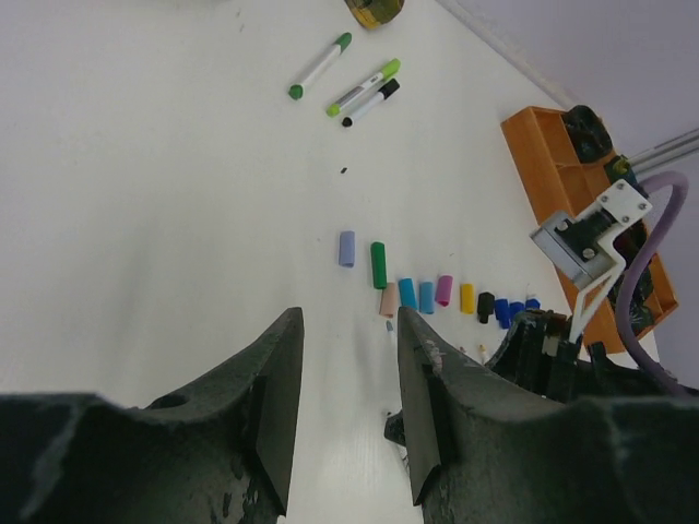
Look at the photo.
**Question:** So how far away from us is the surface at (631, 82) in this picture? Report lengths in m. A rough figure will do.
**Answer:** Roughly 0.72 meters

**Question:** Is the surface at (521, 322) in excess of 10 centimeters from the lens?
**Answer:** Yes

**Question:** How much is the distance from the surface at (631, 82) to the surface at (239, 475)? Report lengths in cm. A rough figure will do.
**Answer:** Roughly 88 centimeters

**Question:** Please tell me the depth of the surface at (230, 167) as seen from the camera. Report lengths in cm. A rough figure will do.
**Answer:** Roughly 33 centimeters

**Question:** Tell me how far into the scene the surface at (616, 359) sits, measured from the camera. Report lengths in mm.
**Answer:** Roughly 613 millimeters

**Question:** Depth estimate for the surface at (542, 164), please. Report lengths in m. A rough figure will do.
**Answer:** Roughly 0.57 meters

